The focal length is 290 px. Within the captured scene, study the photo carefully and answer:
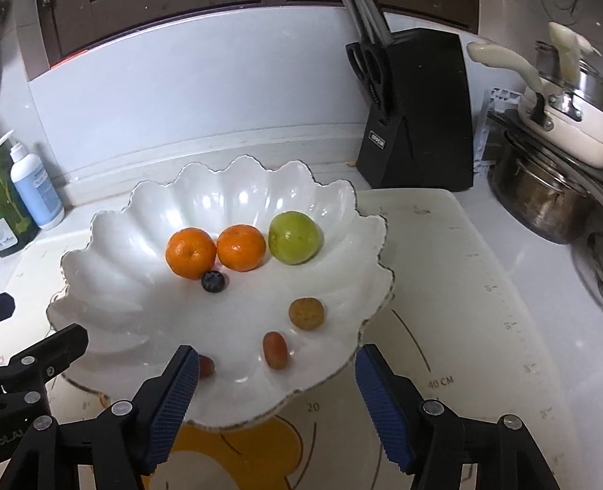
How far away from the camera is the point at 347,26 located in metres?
0.32

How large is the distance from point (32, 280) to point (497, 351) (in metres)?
0.56

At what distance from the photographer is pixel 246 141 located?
41.9cm

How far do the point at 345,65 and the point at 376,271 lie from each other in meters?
0.32

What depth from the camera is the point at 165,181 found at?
42.0 cm

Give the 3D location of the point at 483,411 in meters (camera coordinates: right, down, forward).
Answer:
(0.151, 0.127, 0.175)

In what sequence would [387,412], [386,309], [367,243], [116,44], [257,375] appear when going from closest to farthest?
[387,412], [257,375], [367,243], [386,309], [116,44]

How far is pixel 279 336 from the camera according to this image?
0.21 meters

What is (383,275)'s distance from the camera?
19.3 cm

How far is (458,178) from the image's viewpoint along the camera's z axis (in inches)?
15.06

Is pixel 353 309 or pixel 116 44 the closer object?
pixel 353 309

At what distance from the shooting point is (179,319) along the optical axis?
0.775 ft

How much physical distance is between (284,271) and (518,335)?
24.6 cm

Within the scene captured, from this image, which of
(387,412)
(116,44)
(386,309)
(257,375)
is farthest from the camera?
(116,44)

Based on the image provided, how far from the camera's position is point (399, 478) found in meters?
0.14

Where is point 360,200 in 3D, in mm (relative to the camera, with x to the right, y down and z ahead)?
(76, -57, 370)

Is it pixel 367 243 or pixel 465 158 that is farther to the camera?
pixel 465 158

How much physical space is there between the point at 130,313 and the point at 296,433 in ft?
0.59

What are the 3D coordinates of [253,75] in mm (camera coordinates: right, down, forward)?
(-61, -238, 356)

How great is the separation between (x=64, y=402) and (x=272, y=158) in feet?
1.36

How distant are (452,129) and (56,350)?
437mm

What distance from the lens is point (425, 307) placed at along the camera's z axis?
253mm

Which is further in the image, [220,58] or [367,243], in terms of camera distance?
[220,58]
